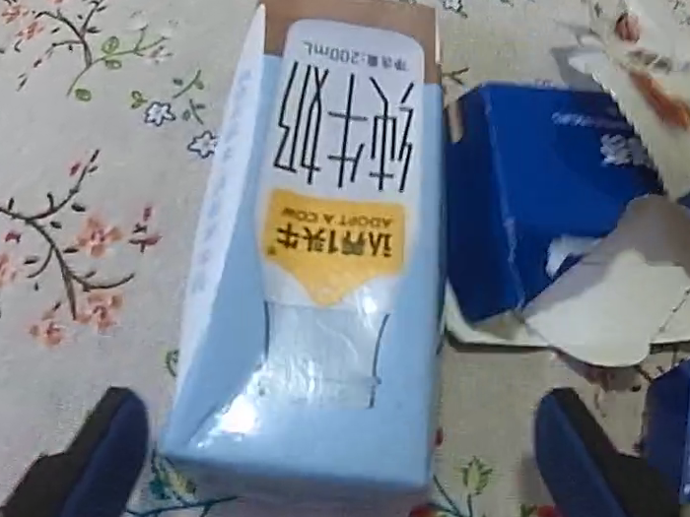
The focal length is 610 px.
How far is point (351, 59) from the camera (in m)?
0.137
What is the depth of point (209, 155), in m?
0.164
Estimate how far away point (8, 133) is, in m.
0.165
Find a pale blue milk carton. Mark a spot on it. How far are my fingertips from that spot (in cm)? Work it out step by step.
Where the fingertips would meet: pixel (338, 400), depth ≈ 13.1 cm
Pale blue milk carton: pixel (316, 277), depth ≈ 11.1 cm
Ahead = object depth - fingertip depth = 11.1 - 13.1 = -2.0 cm
Right of the fingertips ≈ -0.4 cm
Down from the fingertips ≈ -2.8 cm
Distance = √(ahead² + right² + down²) = √((-2.0)² + (-0.4)² + (-2.8)²) = 3.5 cm
